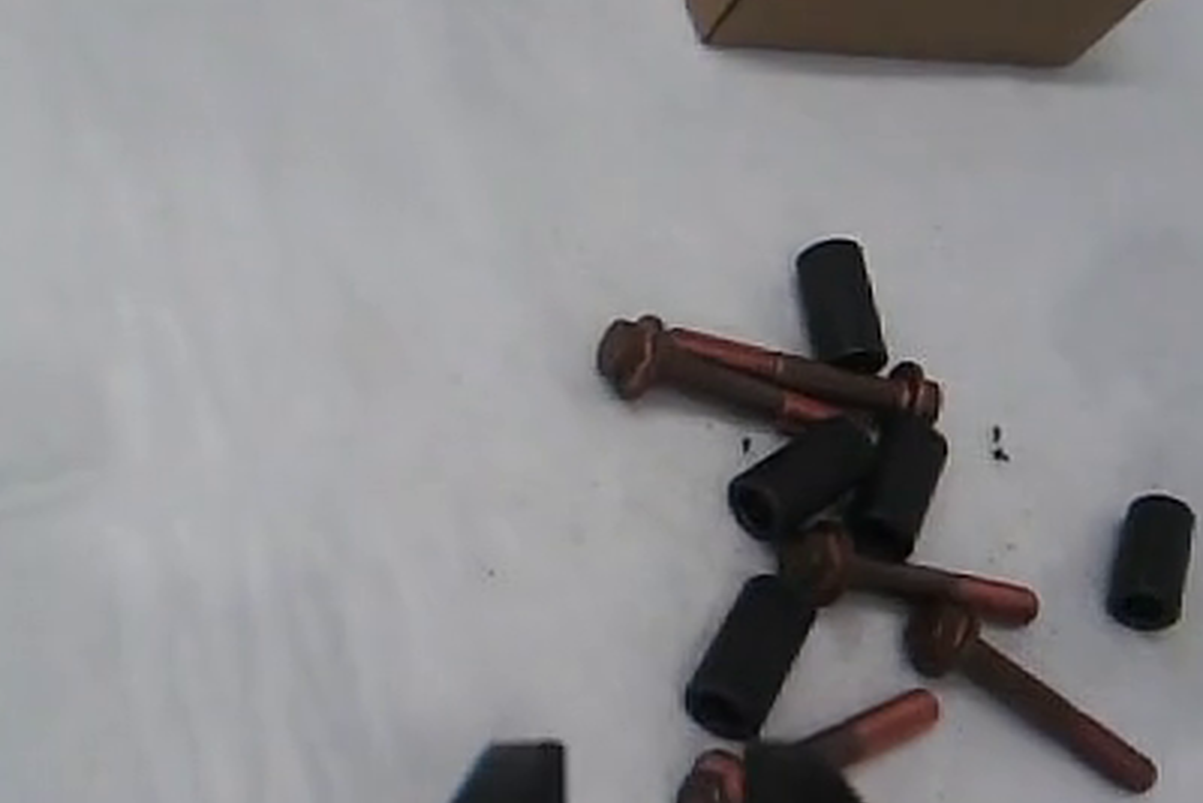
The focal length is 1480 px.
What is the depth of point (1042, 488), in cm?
39.7
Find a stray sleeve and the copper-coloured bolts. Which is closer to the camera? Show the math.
Stray sleeve: pixel (1150, 560), depth ~ 38.6 cm
Copper-coloured bolts: pixel (912, 581), depth ~ 35.0 cm
Depths: 35.0 < 38.6
Closer to the camera: copper-coloured bolts
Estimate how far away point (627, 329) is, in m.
0.338
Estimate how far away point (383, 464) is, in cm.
30.7
